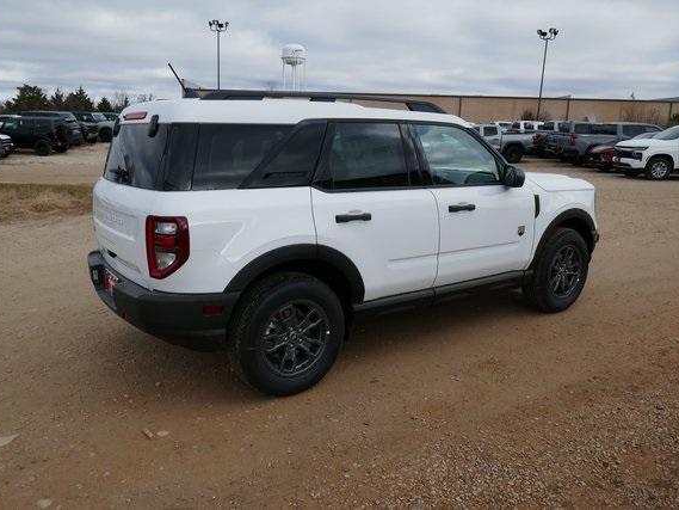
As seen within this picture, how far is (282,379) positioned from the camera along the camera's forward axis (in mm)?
3617

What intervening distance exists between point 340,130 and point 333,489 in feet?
6.97

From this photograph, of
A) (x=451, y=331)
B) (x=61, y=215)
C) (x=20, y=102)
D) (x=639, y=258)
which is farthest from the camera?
(x=20, y=102)

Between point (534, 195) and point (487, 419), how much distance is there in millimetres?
2095

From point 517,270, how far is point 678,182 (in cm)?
1481

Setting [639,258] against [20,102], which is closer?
[639,258]

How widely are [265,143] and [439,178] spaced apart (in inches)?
54.0

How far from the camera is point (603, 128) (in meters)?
22.8

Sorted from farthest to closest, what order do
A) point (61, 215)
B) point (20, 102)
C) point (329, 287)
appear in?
1. point (20, 102)
2. point (61, 215)
3. point (329, 287)

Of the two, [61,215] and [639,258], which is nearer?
[639,258]

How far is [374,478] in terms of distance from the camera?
9.50ft

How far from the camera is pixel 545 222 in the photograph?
4942 millimetres

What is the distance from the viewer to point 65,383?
381 centimetres

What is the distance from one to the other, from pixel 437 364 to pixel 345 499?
1.63m

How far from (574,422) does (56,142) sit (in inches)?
1017

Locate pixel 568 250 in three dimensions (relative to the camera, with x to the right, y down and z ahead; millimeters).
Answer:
(1977, -41, 5246)

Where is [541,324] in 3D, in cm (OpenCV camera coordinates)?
(167, 57, 502)

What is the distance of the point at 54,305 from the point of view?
525cm

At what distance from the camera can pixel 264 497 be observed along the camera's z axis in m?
2.76

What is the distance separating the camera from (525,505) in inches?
107

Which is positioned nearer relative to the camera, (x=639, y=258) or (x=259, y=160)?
(x=259, y=160)

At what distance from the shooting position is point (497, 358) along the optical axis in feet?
14.1

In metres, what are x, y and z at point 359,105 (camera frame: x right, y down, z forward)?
(0.14, -1.04, 4.19)
